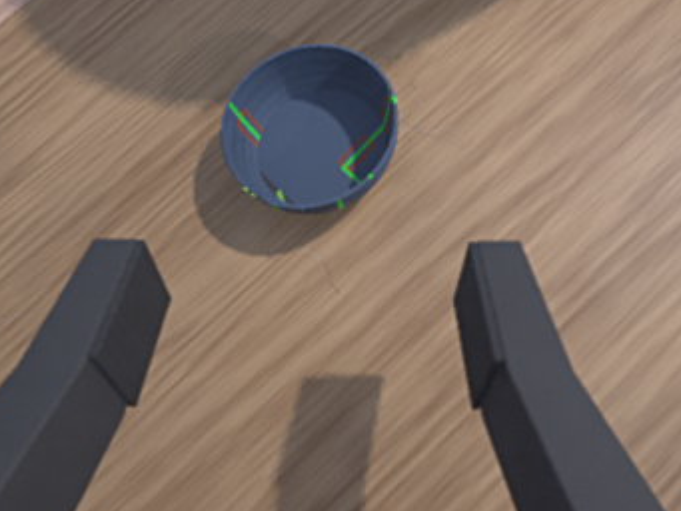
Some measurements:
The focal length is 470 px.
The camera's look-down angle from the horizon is 73°.
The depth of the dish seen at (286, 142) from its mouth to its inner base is 2.0 cm.
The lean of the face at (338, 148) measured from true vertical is 90°.
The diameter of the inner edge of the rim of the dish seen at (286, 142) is 6.1 cm.
